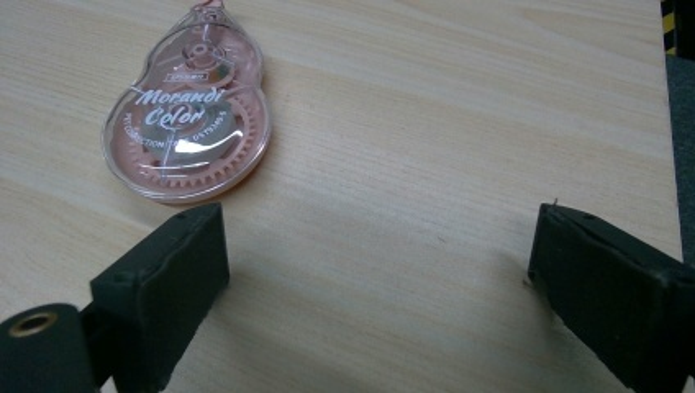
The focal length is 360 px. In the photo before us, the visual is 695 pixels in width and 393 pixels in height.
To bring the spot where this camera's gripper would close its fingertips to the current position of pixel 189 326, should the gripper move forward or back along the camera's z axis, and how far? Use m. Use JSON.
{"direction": "back", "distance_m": 0.042}

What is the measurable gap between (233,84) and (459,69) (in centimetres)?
8.8

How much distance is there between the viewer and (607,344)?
6.7cm

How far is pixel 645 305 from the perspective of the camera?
5.8cm

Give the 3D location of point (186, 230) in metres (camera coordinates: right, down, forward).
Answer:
(-0.032, 0.007, 0.072)

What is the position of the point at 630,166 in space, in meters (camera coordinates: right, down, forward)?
(0.097, -0.010, 0.121)

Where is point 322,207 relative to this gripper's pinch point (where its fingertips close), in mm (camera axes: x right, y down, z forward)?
(-17, -3, 2)

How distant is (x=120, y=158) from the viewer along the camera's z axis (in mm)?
110

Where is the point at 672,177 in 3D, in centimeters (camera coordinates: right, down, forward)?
(11.0, -0.6, 11.9)

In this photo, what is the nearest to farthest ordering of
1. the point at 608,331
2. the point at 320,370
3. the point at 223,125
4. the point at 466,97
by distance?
the point at 608,331 → the point at 320,370 → the point at 223,125 → the point at 466,97

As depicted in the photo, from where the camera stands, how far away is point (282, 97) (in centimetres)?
13.6

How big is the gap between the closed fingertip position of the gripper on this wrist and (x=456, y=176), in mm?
32

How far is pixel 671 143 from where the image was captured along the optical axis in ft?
0.41

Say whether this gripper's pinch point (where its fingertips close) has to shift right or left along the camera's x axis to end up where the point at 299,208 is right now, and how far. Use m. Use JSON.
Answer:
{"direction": "left", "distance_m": 0.024}

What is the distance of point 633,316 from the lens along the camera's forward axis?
0.199 ft

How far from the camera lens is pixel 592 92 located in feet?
0.45

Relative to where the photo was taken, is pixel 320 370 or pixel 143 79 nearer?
pixel 320 370

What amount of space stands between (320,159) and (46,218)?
3.50 inches

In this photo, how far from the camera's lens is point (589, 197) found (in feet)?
0.38

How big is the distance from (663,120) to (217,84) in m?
0.16

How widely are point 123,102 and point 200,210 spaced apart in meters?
0.06

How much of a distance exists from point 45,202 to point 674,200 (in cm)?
20.5

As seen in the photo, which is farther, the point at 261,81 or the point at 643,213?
the point at 261,81

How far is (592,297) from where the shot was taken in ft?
0.23

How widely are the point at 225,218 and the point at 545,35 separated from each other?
0.15m

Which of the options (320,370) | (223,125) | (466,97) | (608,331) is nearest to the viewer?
(608,331)

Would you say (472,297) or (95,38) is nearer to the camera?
(472,297)
